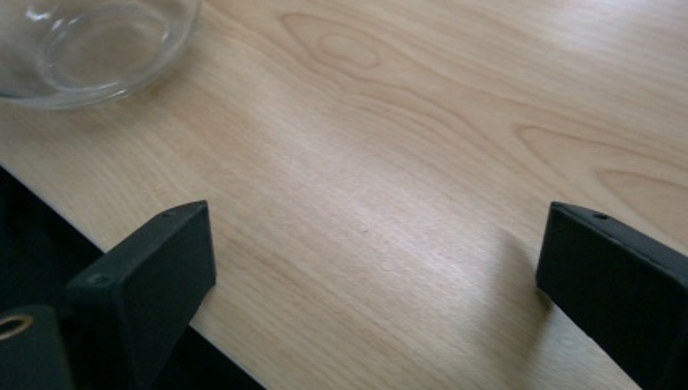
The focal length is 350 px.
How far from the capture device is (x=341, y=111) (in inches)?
4.93

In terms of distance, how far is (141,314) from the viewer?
0.060m

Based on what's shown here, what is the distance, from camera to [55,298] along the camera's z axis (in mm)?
94

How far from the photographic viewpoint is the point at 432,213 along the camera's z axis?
0.109 metres

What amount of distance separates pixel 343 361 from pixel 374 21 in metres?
0.125

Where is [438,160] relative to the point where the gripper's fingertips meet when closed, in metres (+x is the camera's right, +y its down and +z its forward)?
(0.023, -0.018, 0.005)

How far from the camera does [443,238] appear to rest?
10.6 centimetres

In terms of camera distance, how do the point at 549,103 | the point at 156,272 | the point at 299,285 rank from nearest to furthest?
the point at 156,272 → the point at 299,285 → the point at 549,103

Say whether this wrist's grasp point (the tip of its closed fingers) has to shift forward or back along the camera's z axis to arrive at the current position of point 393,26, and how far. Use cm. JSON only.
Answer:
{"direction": "forward", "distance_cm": 2.9}

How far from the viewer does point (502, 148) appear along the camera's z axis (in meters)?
0.119

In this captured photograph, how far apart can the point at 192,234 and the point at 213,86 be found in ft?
0.242

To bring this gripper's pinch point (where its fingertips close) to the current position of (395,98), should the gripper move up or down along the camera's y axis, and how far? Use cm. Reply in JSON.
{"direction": "up", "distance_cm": 4.1}

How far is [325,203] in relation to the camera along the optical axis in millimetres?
110

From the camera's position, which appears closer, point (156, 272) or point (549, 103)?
point (156, 272)

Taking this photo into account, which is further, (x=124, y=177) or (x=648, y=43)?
(x=648, y=43)

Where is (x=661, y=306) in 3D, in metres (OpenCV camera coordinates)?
(0.053, 0.019, 0.058)

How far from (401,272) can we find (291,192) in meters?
0.042

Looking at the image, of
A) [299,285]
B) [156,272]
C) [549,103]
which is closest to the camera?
[156,272]

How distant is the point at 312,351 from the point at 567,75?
133 mm

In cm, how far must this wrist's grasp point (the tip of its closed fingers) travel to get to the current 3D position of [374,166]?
1.6

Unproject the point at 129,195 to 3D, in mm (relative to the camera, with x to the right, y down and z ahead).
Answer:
(-68, 0, 111)

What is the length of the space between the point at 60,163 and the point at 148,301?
86 millimetres

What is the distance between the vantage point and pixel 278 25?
142mm

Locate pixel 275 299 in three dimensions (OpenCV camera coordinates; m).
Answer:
(-0.019, 0.029, 0.098)

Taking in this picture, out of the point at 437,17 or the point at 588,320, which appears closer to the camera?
the point at 588,320

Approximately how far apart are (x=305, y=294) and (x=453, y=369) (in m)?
0.043

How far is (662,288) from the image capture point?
5.8 cm
